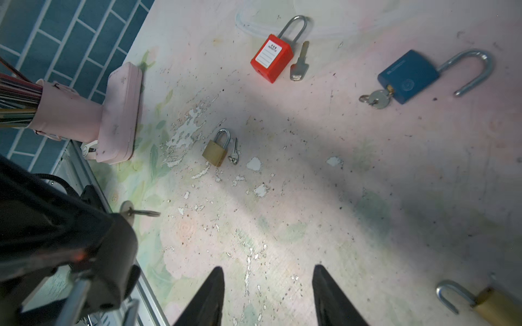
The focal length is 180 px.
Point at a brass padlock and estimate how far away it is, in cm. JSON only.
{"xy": [214, 153], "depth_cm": 27.1}
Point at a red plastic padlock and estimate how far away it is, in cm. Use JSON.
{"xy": [274, 55], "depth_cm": 24.1}
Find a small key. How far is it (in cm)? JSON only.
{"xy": [300, 67], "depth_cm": 24.3}
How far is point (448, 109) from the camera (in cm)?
17.0
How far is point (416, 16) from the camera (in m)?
0.195
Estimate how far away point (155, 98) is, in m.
0.377
